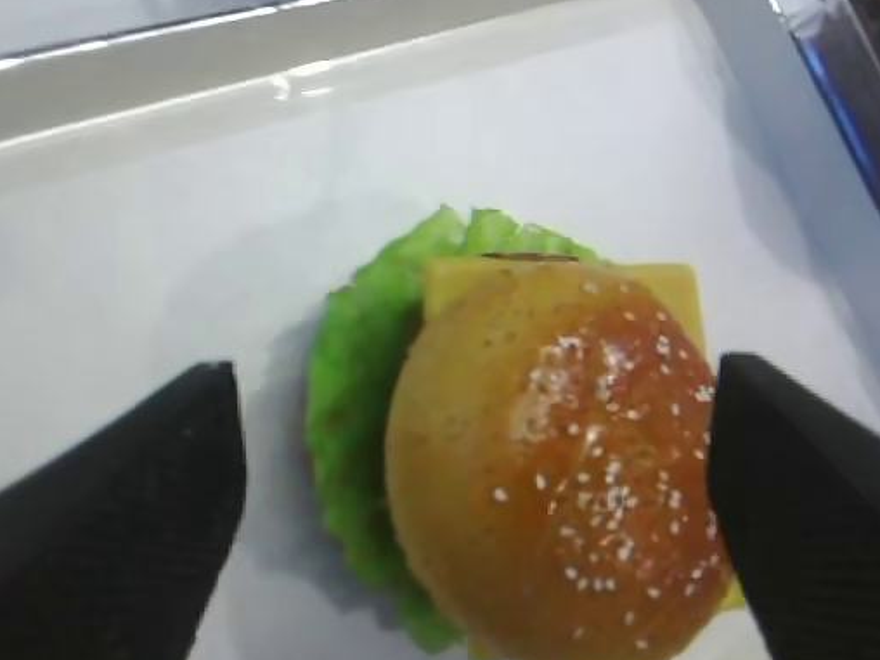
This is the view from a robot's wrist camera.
Input: How would you describe where the hamburger seen at column 551, row 468 is, relative to the fingers, on all three gripper axes in cm? Count left and down and forward as positive.
Output: (-2, 3, 4)
